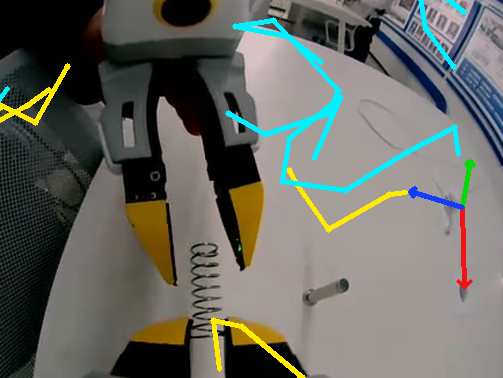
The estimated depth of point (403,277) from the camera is 26 centimetres.
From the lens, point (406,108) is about 57 centimetres away.
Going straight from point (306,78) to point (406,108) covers 34 centimetres.
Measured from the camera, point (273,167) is 30 centimetres away.
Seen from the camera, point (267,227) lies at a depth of 25 centimetres.
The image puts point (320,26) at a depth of 197 centimetres.
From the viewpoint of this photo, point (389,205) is 32 centimetres away.
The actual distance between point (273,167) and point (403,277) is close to 23 centimetres.
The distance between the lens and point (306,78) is 46 centimetres.
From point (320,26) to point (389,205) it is 237 centimetres.
